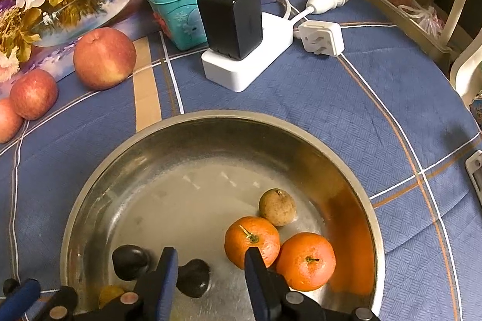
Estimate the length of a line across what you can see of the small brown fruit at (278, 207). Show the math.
Physical size ≈ 2.7 cm
Opposite edges: (261, 195), (294, 218)
Size in the image = √((294 - 261)² + (218 - 195)²) = 40 px
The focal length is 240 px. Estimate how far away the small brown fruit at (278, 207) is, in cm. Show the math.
Depth = focal length × physical size / size in the image = 240 × 2.7 / 40 = 16.2 cm
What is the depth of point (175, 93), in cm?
22.3
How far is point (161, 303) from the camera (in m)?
0.078
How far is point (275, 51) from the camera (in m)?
0.212
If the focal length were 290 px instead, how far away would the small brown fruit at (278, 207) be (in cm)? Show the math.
Depth = focal length × physical size / size in the image = 290 × 2.7 / 40 = 19.6 cm
